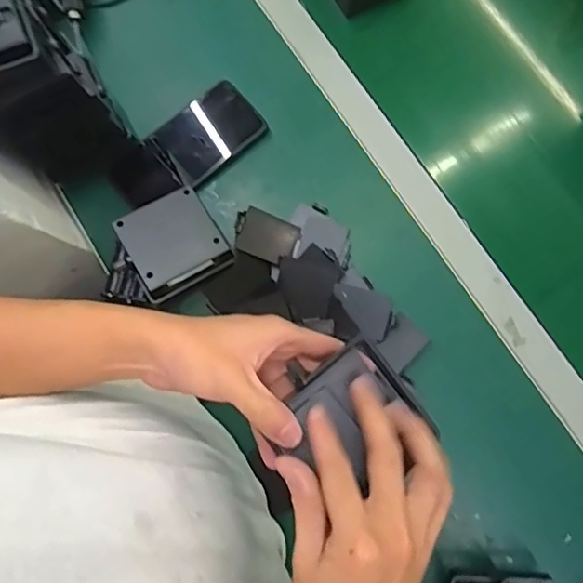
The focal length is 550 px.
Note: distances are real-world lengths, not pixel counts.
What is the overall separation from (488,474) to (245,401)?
303mm

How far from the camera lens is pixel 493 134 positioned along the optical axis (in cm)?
260.4

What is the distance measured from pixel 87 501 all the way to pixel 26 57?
12.35 inches

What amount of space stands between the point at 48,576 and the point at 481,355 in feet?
1.46

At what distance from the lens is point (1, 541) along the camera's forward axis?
26.1cm

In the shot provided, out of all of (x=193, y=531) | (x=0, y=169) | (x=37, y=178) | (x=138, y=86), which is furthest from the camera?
(x=138, y=86)

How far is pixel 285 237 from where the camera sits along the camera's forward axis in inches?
22.44

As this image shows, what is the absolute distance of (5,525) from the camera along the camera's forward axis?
0.27 metres

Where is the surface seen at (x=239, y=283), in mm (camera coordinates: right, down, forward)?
(-50, -10, 553)

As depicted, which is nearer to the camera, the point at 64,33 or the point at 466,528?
the point at 466,528

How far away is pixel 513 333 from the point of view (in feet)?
1.76

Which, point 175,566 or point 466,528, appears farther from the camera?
point 466,528

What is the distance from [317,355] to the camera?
396 mm

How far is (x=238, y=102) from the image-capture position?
597 millimetres

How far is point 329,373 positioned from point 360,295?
20.0 centimetres

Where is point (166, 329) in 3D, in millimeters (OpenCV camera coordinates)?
(-80, 23, 376)

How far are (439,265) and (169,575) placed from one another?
0.41 metres

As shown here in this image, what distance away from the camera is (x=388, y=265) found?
63.3cm

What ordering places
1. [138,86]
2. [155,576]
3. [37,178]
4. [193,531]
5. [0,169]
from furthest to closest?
[138,86], [37,178], [0,169], [193,531], [155,576]

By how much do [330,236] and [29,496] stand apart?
0.36 meters

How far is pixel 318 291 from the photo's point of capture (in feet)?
1.78

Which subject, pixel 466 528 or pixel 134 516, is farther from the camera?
pixel 466 528

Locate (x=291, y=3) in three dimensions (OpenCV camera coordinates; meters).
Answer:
(0.000, -0.350, 0.634)
